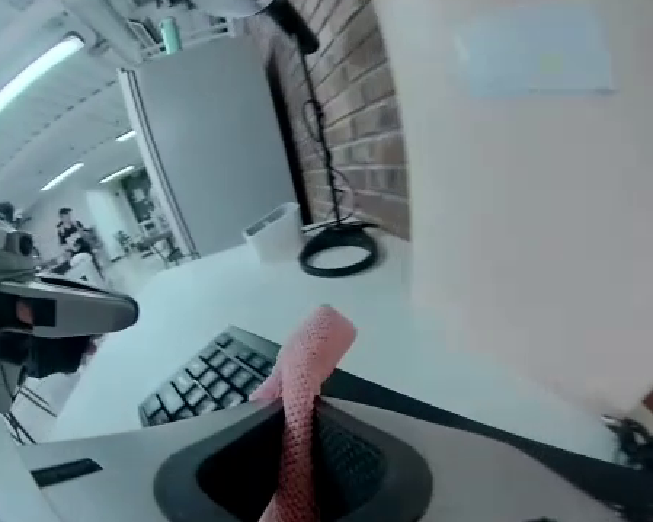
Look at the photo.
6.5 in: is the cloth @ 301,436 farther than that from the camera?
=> no
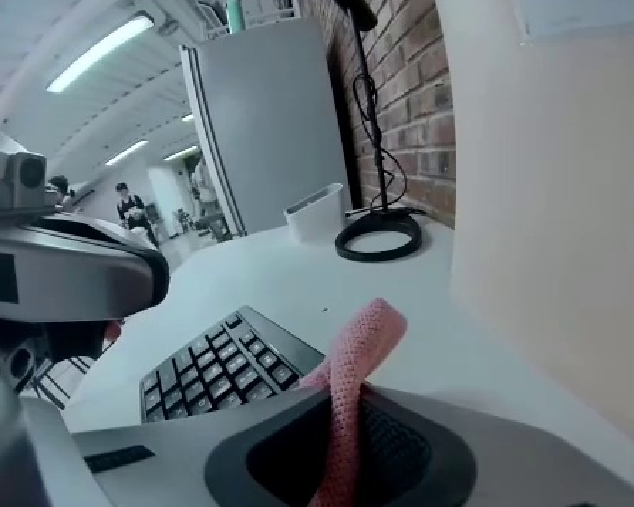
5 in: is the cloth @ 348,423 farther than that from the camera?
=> no
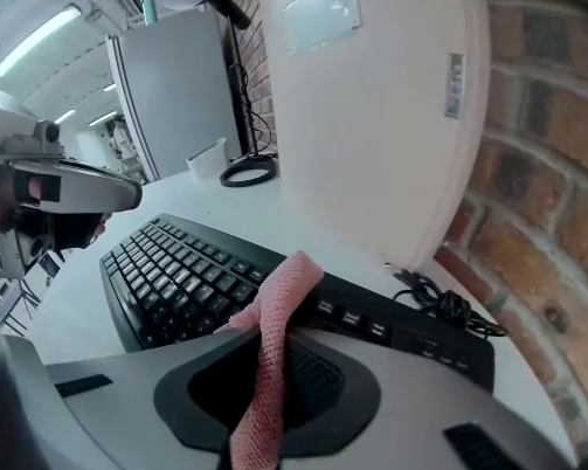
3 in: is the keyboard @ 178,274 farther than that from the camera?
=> yes
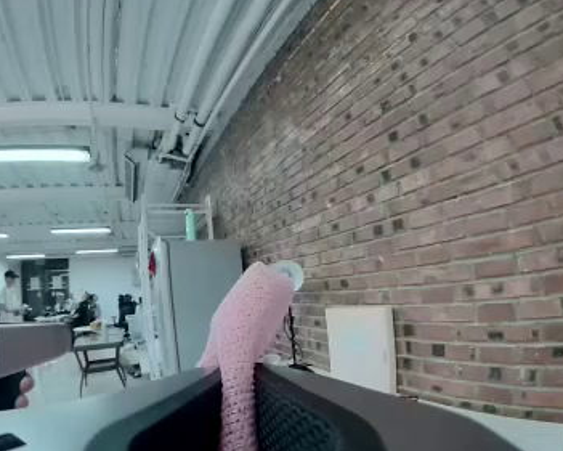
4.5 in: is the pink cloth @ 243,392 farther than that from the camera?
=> no
